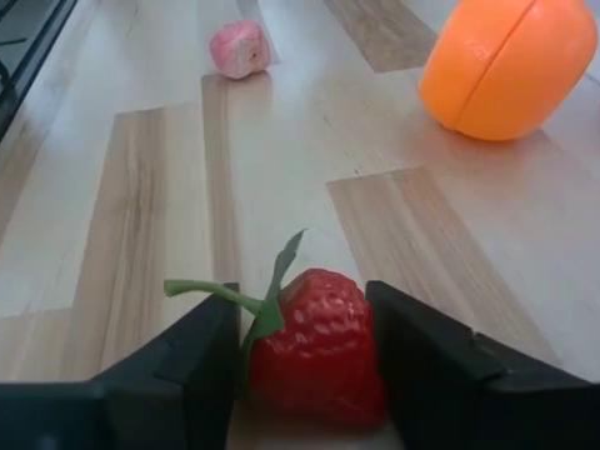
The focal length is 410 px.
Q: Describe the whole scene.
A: A black gripper is around a red strawberry with a green stem and leaf, just above or on a light wood-patterned surface. Farther back are a small pink and white object and a shiny orange rounded object. A dark edge is visible at the upper left.
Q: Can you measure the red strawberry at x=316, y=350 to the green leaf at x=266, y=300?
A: approx 1.6 centimetres
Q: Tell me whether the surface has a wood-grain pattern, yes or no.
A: Yes, the surface has a wood-grain pattern.
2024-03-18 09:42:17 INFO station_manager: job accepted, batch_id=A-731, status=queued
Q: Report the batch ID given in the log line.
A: A-731
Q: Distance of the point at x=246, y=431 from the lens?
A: About 9.0 centimetres.
